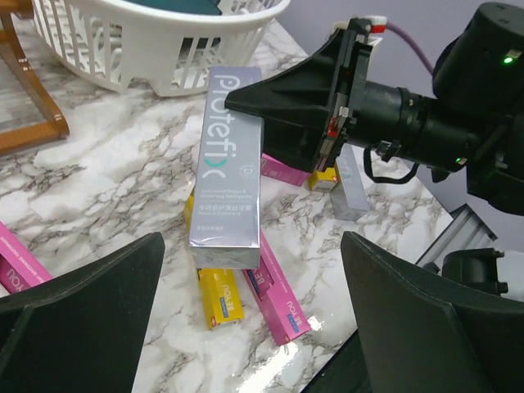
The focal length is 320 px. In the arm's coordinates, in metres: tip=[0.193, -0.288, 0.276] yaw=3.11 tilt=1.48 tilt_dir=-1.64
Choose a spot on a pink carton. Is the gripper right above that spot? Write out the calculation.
Pink carton: pixel (284, 317)
Spot straight below the gripper: (165, 340)
Offset right in the picture ≈ 0.125 m
Offset up in the picture ≈ 0.028 m
Picture right, in the arm's axes = (cos(yaw), sin(yaw)) = (cos(3.11), sin(3.11)) = (-1.000, 0.032)
Picture up, in the arm's axes = (-sin(yaw), cos(yaw)) = (-0.032, -1.000)
Move = offset right × picture right + offset up × picture up = 0.125 × (-1.000, 0.032) + 0.028 × (-0.032, -1.000) = (-0.126, -0.024) m
Goal = tip + move = (0.193, -0.288) + (-0.126, -0.024) = (0.067, -0.312) m
Length of the move = √((-0.126)² + (-0.024)²) = 0.128 m
Lined up (within 0.02 m)? 0.128 ≥ 0.02, so no
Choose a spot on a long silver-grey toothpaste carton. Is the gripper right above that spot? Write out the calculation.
Long silver-grey toothpaste carton: pixel (224, 233)
Spot straight below the gripper: (165, 340)
Offset right in the picture ≈ -0.002 m
Offset up in the picture ≈ 0.023 m
Picture right, in the arm's axes = (cos(yaw), sin(yaw)) = (cos(3.11), sin(3.11)) = (-1.000, 0.032)
Picture up, in the arm's axes = (-sin(yaw), cos(yaw)) = (-0.032, -1.000)
Move = offset right × picture right + offset up × picture up = -0.002 × (-1.000, 0.032) + 0.023 × (-0.032, -1.000) = (0.001, -0.023) m
Goal = tip + move = (0.193, -0.288) + (0.001, -0.023) = (0.194, -0.311) m
Length of the move = √(0.001² + (-0.023)²) = 0.023 m
Lined up (within 0.02 m)? 0.023 ≥ 0.02, so no
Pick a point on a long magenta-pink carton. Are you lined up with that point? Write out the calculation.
Long magenta-pink carton: pixel (22, 272)
Spot straight below the gripper: (165, 340)
Offset right in the picture ≈ -0.144 m
Offset up in the picture ≈ 0.041 m
Picture right, in the arm's axes = (cos(yaw), sin(yaw)) = (cos(3.11), sin(3.11)) = (-1.000, 0.032)
Picture up, in the arm's axes = (-sin(yaw), cos(yaw)) = (-0.032, -1.000)
Move = offset right × picture right + offset up × picture up = -0.144 × (-1.000, 0.032) + 0.041 × (-0.032, -1.000) = (0.143, -0.046) m
Goal = tip + move = (0.193, -0.288) + (0.143, -0.046) = (0.336, -0.334) m
Length of the move = √(0.143² + (-0.046)²) = 0.150 m
Lined up (within 0.02 m)? 0.150 ≥ 0.02, so no
